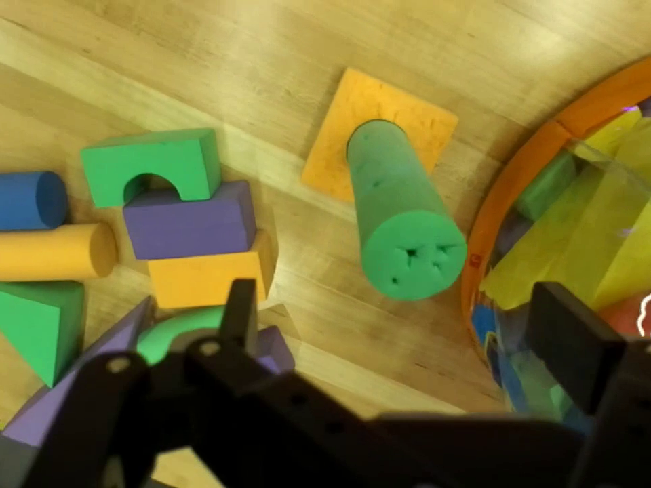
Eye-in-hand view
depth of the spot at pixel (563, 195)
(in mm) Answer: 290mm
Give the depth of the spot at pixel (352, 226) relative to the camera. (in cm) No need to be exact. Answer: 35cm
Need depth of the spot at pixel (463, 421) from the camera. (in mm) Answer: 95mm
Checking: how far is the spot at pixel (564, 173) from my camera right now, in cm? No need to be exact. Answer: 29cm
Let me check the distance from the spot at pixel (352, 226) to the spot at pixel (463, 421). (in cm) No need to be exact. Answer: 25cm
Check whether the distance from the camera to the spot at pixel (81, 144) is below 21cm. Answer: no
